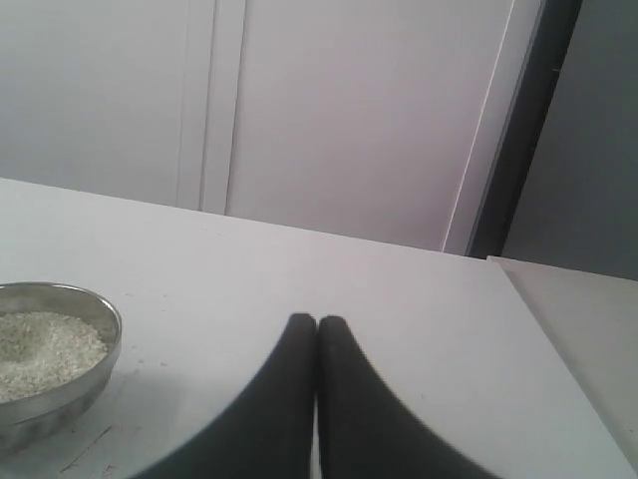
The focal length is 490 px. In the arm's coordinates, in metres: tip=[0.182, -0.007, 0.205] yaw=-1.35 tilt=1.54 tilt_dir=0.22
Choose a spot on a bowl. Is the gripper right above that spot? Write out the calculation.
Bowl: pixel (32, 418)
Where the gripper would land: below the picture
Error right in the picture ~ -0.157 m
Error up in the picture ~ 0.142 m
Picture right, in the arm's axes = (cos(yaw), sin(yaw)) = (cos(-1.35), sin(-1.35)) = (0.219, -0.976)
Picture up, in the arm's axes = (-sin(yaw), cos(yaw)) = (0.976, 0.219)
Move = error right * picture right + error up * picture up = -0.157 * (0.219, -0.976) + 0.142 * (0.976, 0.219) = (0.104, 0.184) m
New position = tip + move = (0.182, -0.007) + (0.104, 0.184) = (0.286, 0.177) m
Distance to move = sqrt(0.104**2 + 0.184**2) = 0.211 m
Lined up (within 0.02 m)? 0.211 >= 0.02, so no
